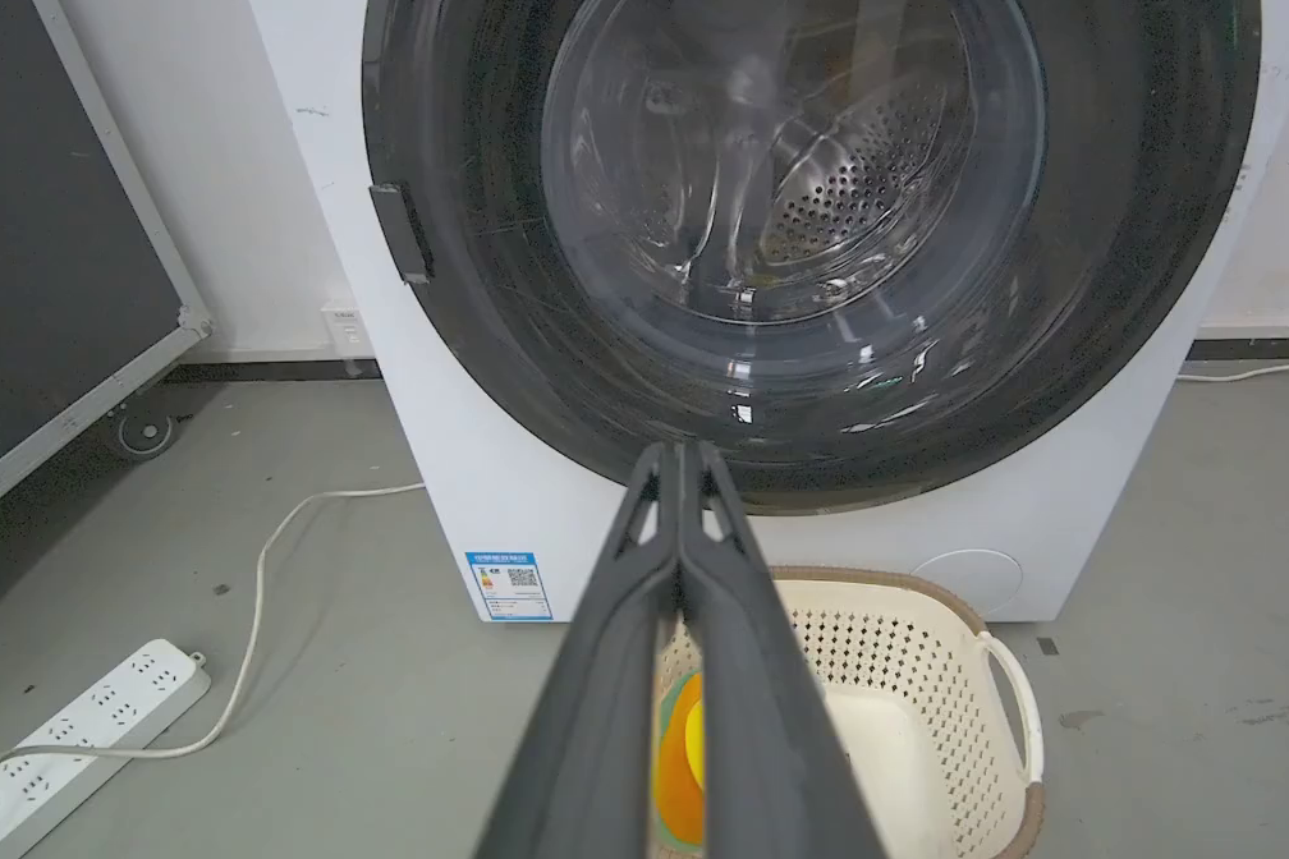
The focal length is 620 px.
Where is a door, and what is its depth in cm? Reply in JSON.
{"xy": [499, 325], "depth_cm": 42.3}
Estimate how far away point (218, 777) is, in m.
0.591
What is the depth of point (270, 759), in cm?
60.2
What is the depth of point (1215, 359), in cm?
102.7
